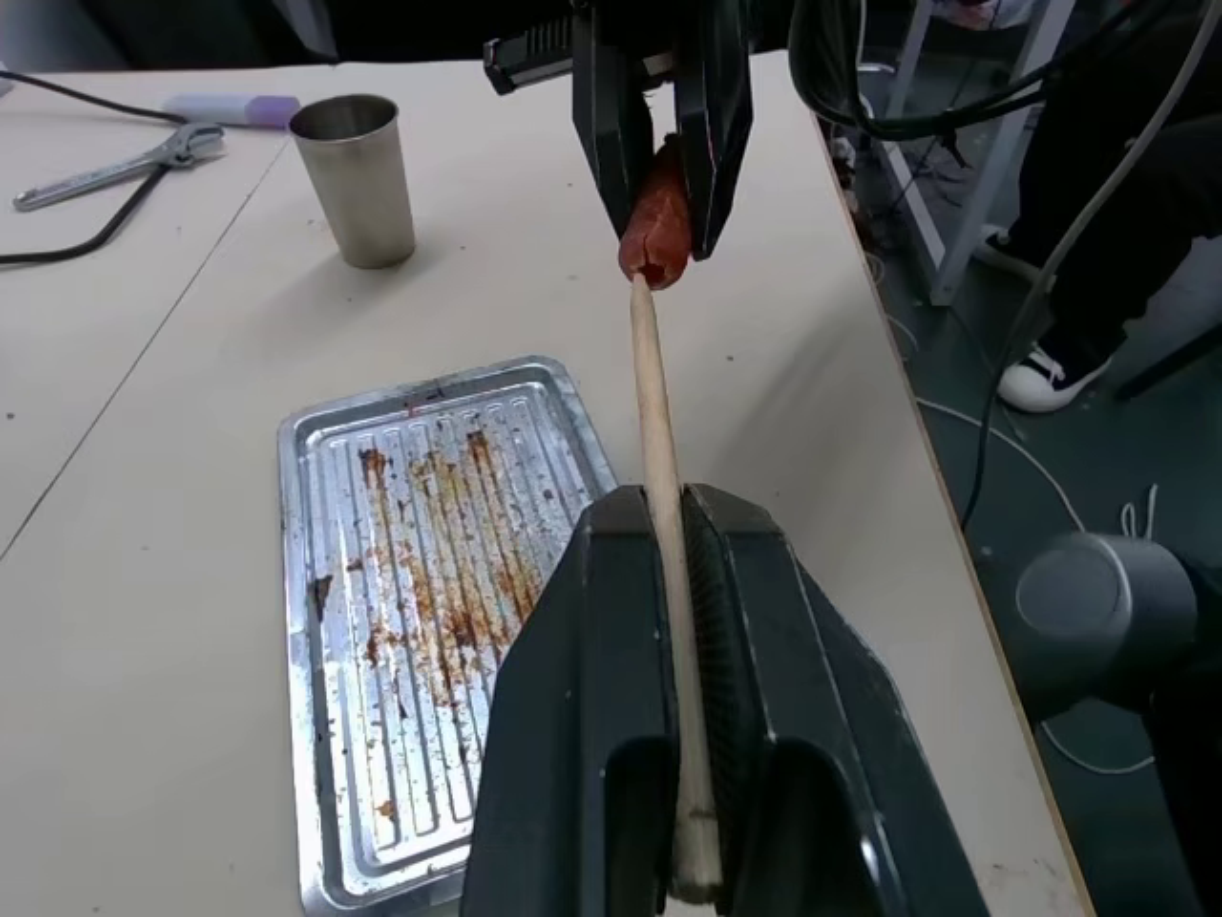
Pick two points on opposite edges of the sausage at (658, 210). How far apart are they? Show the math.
True size ≈ 1.3 cm
Opposite edges: (636, 203), (690, 222)
Apparent size = √((690 - 636)² + (222 - 203)²) = 57 px
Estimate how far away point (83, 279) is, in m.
0.460
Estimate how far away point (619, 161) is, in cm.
17.0
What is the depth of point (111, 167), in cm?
53.8
